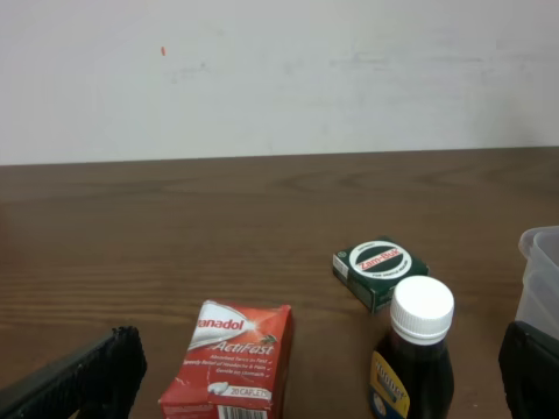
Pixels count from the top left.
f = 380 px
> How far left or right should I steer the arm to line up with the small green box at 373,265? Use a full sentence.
Taken left-right from the claw, the small green box at 373,265 is located 5.4 cm right.
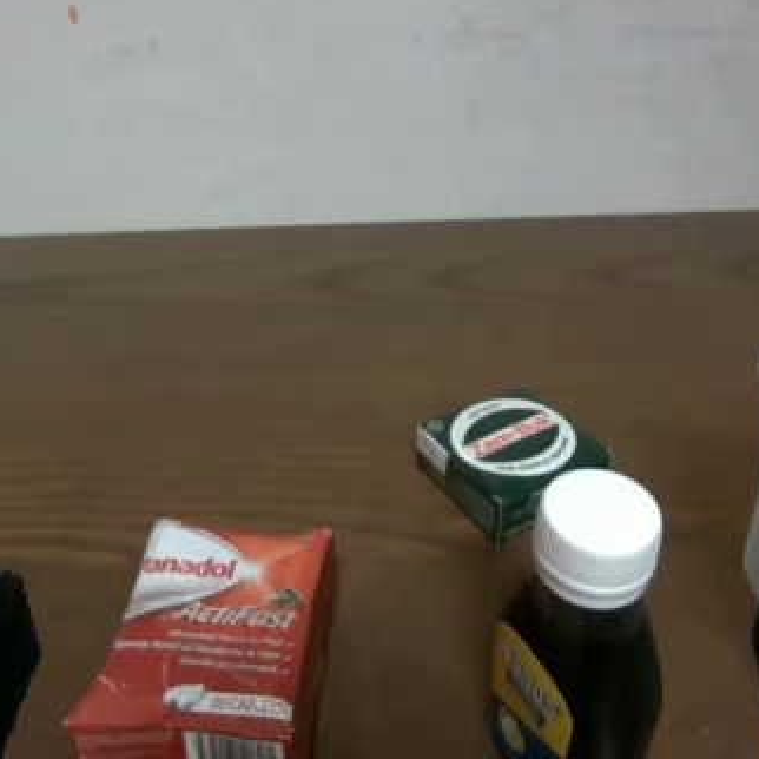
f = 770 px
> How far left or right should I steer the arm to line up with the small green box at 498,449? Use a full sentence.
Taken left-right from the claw, the small green box at 498,449 is located 5.5 cm right.
